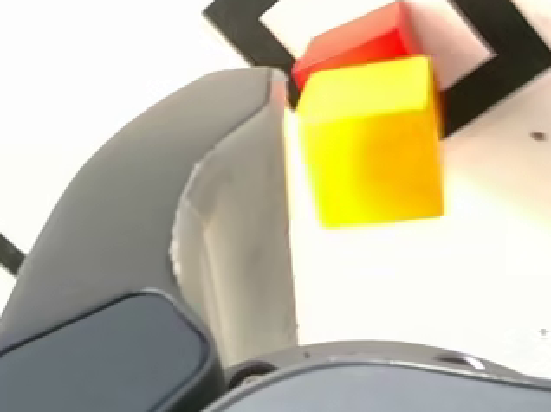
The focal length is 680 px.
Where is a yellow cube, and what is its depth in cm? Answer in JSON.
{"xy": [371, 135], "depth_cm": 20.0}
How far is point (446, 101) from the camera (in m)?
0.28
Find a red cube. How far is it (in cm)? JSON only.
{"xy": [378, 37], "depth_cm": 22.8}
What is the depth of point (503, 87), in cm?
26.8
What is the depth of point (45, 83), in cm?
31.0
